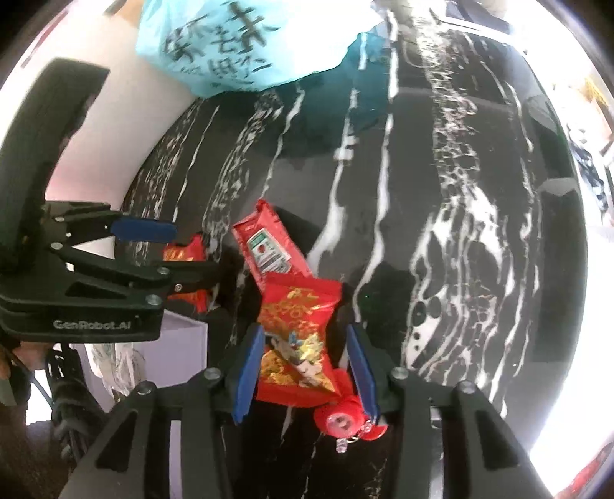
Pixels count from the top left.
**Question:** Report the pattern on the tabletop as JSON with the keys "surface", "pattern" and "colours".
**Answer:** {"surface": "tabletop", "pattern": "marble-like veins", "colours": ["black", "white"]}

**Question:** How far away does the surface at (241, 96) sit from the point where this was shot (mm)? Number only.
**Answer:** 194

**Question:** Is it the case that the surface at (193, 226) lies farther from the camera than the spot at (268, 250)?
**Answer:** Yep.

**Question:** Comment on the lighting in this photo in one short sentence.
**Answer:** Bright light comes from the right, leaving that edge washed out and casting glare on the glossy surface.

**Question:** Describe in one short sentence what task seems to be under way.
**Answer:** A gripper seems to be picking up small red packets from a table, perhaps to put them in a box.

**Question:** what is distance of the surface at (336, 443) to the camera
Report lengths in mm. Number only.
**Answer:** 124

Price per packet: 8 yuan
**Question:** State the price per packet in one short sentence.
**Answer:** Each packet costs 8 yuan.

